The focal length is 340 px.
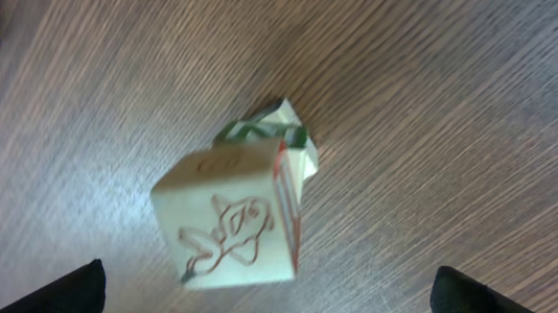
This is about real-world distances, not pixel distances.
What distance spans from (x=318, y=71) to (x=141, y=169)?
10.5 centimetres

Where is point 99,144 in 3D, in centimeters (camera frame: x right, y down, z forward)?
(-9.5, -0.6, 17.7)

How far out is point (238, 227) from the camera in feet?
0.265

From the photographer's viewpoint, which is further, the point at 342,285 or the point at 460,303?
the point at 342,285

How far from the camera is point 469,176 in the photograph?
0.164 meters

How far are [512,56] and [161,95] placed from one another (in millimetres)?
158

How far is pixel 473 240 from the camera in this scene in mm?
174

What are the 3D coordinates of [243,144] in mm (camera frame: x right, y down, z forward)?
(-10, -4, 99)

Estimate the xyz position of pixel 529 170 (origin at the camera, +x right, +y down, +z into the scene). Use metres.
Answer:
(0.117, 0.007, 0.160)

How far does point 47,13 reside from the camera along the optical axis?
0.517ft

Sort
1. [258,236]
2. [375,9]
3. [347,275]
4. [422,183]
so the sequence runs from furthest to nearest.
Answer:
[347,275] → [422,183] → [375,9] → [258,236]

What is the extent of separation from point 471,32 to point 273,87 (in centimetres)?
8.7

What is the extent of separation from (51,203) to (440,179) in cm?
21.2

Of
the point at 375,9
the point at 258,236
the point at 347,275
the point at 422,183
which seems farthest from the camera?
the point at 347,275

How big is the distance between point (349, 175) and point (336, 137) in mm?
21

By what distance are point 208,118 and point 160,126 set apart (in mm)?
26

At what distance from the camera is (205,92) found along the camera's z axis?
163mm

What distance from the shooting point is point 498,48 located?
0.145 metres

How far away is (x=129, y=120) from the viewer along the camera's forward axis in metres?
0.171

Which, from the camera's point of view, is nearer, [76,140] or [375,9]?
[375,9]

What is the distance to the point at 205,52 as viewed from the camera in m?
0.157

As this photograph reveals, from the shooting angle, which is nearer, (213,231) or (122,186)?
(213,231)

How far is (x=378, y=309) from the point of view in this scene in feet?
0.633
